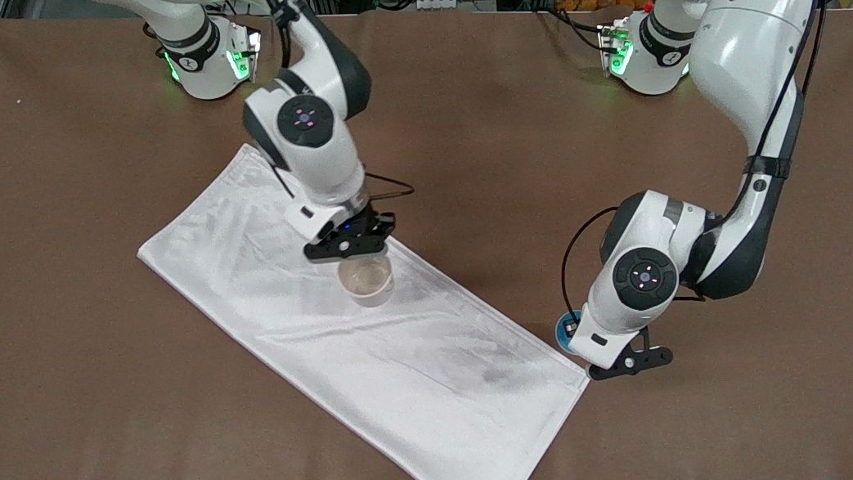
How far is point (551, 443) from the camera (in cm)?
99.1
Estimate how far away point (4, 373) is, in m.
1.068
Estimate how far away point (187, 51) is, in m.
1.142
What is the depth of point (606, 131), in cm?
121.8
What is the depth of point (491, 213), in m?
1.157
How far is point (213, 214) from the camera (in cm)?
117.1
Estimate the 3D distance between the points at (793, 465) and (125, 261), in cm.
136.5
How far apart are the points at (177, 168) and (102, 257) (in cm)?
24.8
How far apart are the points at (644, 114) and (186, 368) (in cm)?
112.8
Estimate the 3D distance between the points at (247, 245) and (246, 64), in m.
0.468
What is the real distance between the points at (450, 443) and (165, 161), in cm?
88.3
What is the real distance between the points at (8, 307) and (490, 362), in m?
0.993
